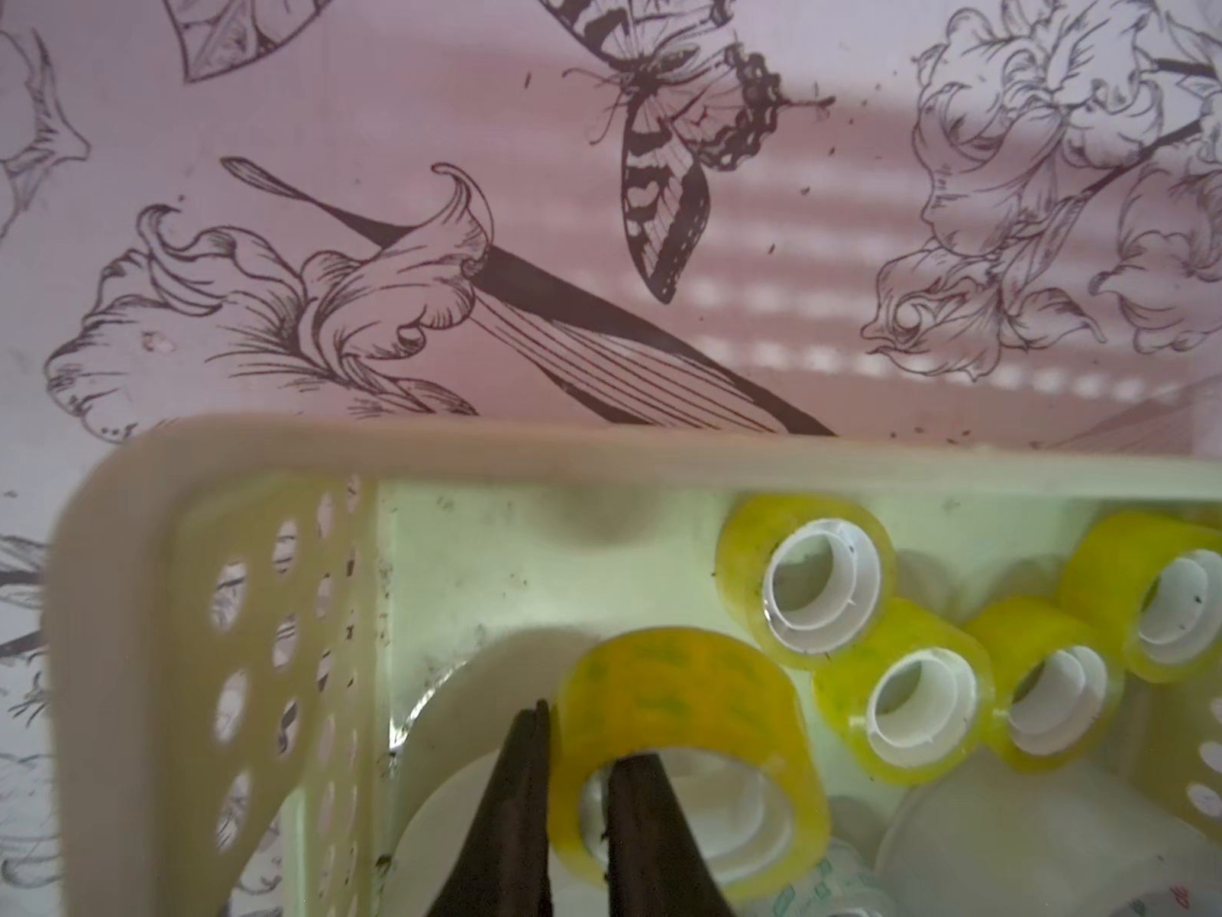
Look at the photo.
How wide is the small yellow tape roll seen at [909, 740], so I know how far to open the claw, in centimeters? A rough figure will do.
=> 5 centimeters
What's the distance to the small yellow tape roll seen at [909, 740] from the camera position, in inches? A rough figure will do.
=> 6 inches
